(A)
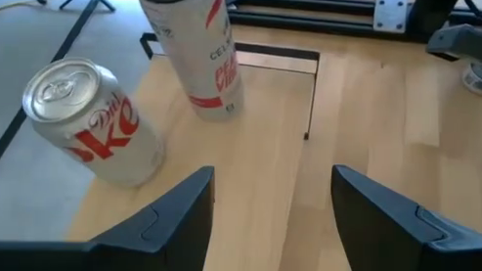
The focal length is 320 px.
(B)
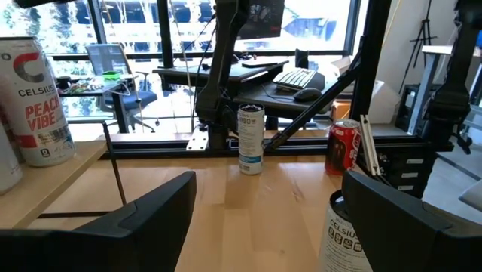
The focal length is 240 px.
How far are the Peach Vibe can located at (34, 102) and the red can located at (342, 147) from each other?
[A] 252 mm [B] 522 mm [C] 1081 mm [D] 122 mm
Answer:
B
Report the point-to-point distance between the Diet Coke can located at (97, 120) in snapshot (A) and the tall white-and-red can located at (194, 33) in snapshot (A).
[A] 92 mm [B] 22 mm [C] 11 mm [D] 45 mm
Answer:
A
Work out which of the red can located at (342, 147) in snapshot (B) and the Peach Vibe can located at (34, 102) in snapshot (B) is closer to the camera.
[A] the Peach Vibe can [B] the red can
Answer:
A
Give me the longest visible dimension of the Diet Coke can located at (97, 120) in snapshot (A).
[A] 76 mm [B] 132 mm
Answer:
B
